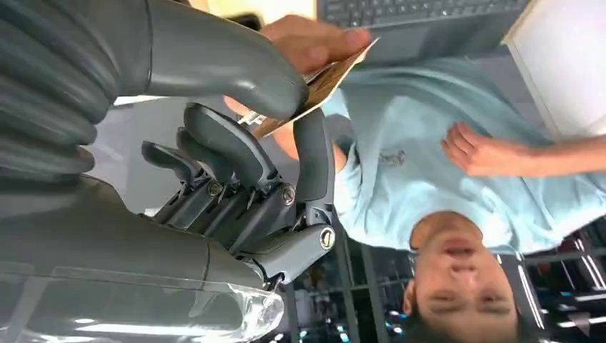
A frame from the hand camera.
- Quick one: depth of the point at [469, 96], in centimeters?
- 62 centimeters
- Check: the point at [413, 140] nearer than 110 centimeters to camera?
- Yep
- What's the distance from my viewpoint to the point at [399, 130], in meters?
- 0.63 meters
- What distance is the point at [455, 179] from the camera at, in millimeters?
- 579 millimeters
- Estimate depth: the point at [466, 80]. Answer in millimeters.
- 623 millimeters
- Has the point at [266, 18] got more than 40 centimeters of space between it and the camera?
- Yep
